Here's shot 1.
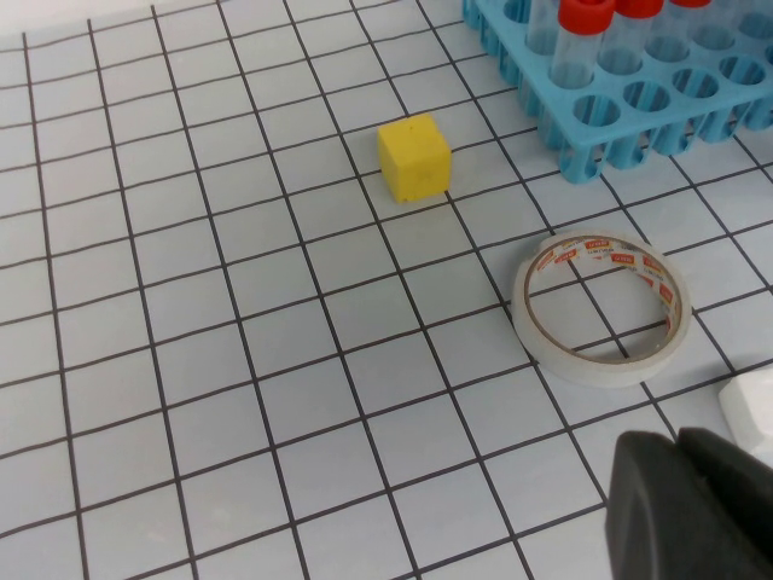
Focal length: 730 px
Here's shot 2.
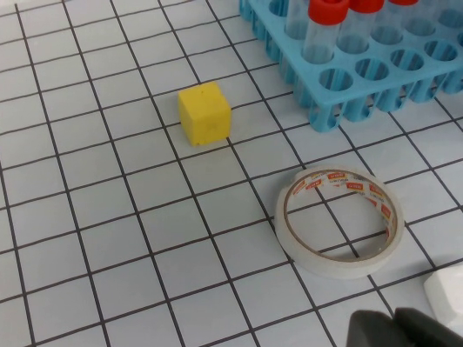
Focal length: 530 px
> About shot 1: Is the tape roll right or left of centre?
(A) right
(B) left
(A)
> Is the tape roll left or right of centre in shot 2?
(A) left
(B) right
(B)
